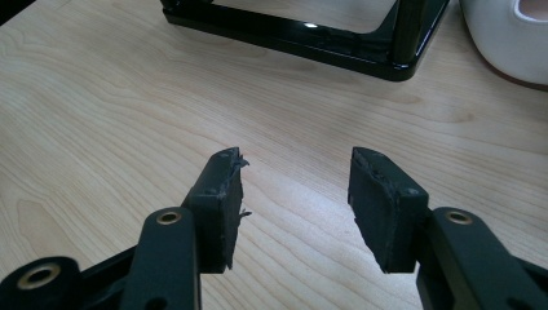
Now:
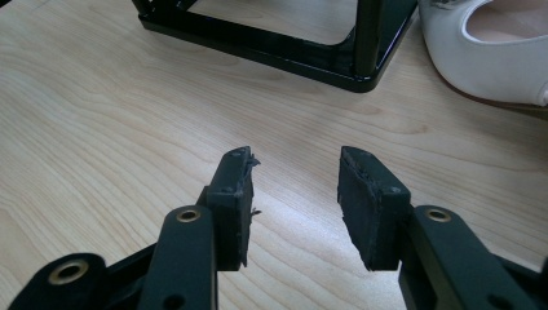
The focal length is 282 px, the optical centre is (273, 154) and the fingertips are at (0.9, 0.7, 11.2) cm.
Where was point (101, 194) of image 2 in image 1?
[133, 188]
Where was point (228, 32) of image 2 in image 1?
[255, 23]
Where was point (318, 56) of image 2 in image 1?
[352, 45]
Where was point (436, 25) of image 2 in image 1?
[480, 8]
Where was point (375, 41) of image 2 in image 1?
[417, 28]
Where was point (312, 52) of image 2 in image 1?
[345, 41]
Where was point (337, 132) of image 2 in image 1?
[375, 122]
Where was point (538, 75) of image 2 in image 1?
out of view
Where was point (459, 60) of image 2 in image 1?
[509, 43]
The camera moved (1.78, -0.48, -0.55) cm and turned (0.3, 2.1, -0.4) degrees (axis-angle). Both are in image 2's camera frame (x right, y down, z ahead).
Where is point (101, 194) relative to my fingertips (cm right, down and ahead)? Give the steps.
In image 1: (133, 188)
Lens distortion: small
With the camera's turn undone = (133, 188) rotated by (-0.3, -2.1, 0.4) degrees = (120, 189)
Parallax in x = 120 - 101 = 19 px
Pixels from centre = 120 - 273 = -153 px
Depth = (focal length * move right - pixels from centre * move ahead) / parallax = (282 * 1.78 - (-153) * (-0.55)) / 19 = (501.96 - 84.15) / 19 = 417.81 / 19 = 22.0 cm
Right of the camera = (x - centre x) * depth / focal length = (101 - 273) * 22.0 / 282 = -13.4 cm
Down from the camera = (y - centre y) * depth / focal length = (194 - 154) * 22.0 / 282 = 3.1 cm
Offset = (right, down, depth) - fingertips = (-13.4, 3.1, 22.0) - (0.9, 0.7, 11.2) = (-14.3, 2.4, 10.8) cm
Between the fingers? no
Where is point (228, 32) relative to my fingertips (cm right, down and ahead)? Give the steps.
In image 1: (255, 23)
Lens distortion: small
With the camera's turn undone = (255, 23) rotated by (-0.3, -2.1, 0.4) degrees = (246, 24)
Parallax in x = 246 - 228 = 18 px
Pixels from centre = 246 - 273 = -27 px
Depth = (focal length * move right - pixels from centre * move ahead) / parallax = (282 * 1.78 - (-27) * (-0.55)) / 18 = (501.96 - 14.85) / 18 = 487.11 / 18 = 27.1 cm
Right of the camera = (x - centre x) * depth / focal length = (228 - 273) * 27.1 / 282 = -4.3 cm
Down from the camera = (y - centre y) * depth / focal length = (32 - 154) * 27.1 / 282 = -11.7 cm
Offset = (right, down, depth) - fingertips = (-4.3, -11.7, 27.1) - (0.9, 0.7, 11.2) = (-5.2, -12.4, 15.9) cm
Between the fingers? no
